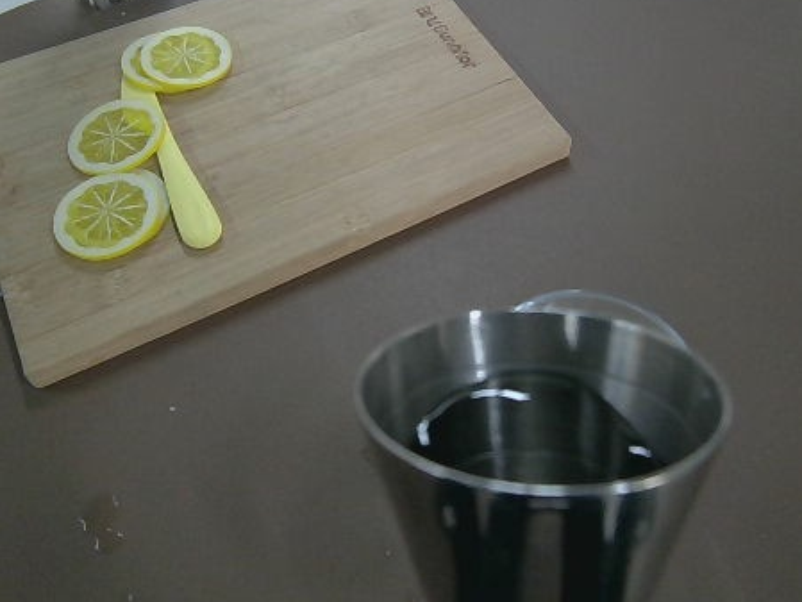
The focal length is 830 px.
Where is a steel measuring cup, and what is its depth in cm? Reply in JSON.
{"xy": [542, 504], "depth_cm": 19.3}
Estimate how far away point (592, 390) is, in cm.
25.3
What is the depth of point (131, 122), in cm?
50.3
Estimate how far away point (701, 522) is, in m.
0.389
